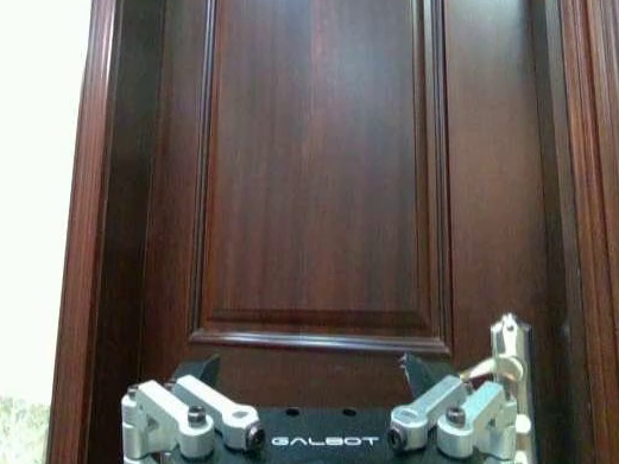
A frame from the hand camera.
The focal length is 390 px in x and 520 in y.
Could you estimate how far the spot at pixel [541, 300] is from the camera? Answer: 48.0 centimetres
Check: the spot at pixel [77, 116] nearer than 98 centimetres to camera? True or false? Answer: true
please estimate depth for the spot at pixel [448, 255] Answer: 53.5 centimetres
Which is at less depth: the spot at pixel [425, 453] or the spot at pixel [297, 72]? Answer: the spot at pixel [425, 453]
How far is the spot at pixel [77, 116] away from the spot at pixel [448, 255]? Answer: 67.1 centimetres
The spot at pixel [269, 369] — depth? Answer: 61.2 centimetres
